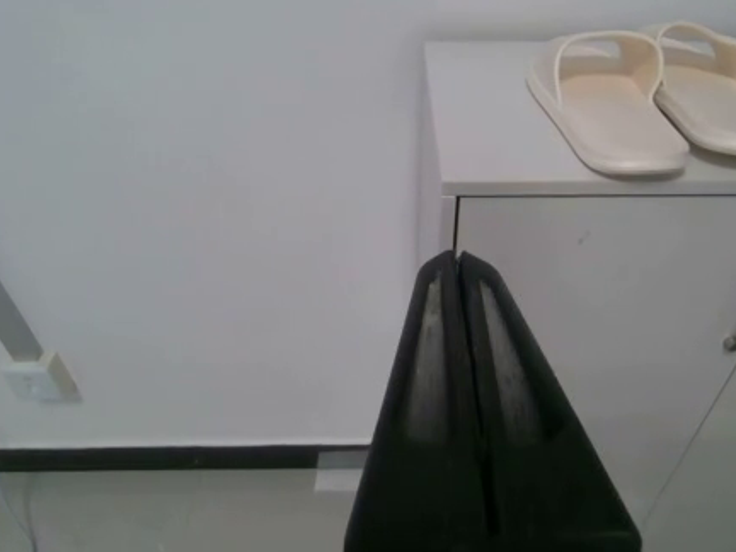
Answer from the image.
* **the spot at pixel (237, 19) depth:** 607 millimetres
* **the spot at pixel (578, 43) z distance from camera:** 448 millimetres
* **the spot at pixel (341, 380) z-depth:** 942 millimetres
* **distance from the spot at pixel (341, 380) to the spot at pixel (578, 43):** 654 millimetres
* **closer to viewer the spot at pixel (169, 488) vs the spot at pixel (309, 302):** the spot at pixel (309, 302)
